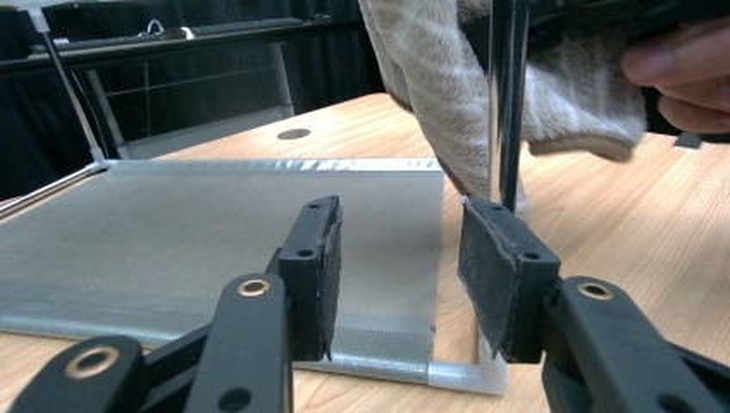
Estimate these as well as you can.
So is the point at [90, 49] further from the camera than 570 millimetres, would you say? yes
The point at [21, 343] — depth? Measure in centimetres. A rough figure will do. 23 centimetres
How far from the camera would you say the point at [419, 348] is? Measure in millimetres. 195 millimetres
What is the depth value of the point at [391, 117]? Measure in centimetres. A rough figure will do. 59 centimetres
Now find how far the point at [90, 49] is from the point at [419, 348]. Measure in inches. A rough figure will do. 54 inches
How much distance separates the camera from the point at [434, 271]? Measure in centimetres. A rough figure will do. 25 centimetres
